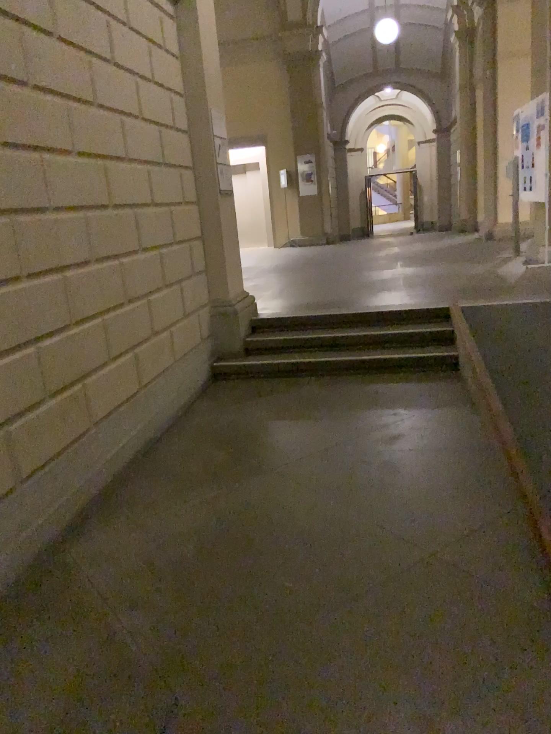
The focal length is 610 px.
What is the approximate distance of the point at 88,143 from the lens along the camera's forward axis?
10.7 ft

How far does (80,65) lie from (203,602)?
274cm

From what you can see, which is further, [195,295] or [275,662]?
[195,295]

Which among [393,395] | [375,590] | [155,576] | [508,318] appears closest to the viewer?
[375,590]

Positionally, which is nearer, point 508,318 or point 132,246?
point 132,246

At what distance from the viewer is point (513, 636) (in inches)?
76.6

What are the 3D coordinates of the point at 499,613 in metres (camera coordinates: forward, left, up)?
(2.06, -0.76, -0.86)

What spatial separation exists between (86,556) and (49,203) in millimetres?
1609

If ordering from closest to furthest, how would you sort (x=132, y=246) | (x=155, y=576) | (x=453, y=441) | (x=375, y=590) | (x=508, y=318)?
(x=375, y=590) < (x=155, y=576) < (x=453, y=441) < (x=132, y=246) < (x=508, y=318)

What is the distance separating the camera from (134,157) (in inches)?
152

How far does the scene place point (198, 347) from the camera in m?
4.97

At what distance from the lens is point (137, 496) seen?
3.19 metres

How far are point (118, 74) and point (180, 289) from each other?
1546 millimetres

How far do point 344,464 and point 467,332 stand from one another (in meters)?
1.77

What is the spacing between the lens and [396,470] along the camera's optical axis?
3209 millimetres

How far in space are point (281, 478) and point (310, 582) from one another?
951 mm

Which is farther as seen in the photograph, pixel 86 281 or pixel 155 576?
pixel 86 281

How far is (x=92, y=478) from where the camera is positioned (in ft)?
10.2

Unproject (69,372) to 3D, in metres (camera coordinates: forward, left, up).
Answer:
(2.96, 1.00, -0.07)

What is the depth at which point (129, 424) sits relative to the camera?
361 centimetres

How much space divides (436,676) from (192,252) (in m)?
3.82

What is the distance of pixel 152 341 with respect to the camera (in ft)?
13.2

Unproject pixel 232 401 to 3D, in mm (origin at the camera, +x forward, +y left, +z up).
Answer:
(4594, 315, -321)
